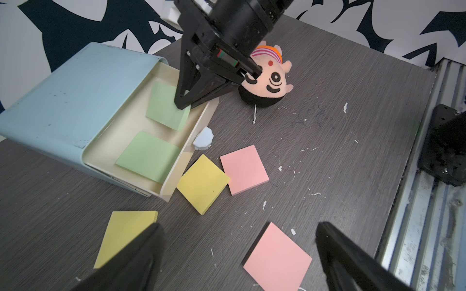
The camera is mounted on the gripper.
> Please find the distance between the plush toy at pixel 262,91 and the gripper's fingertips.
0.297 m
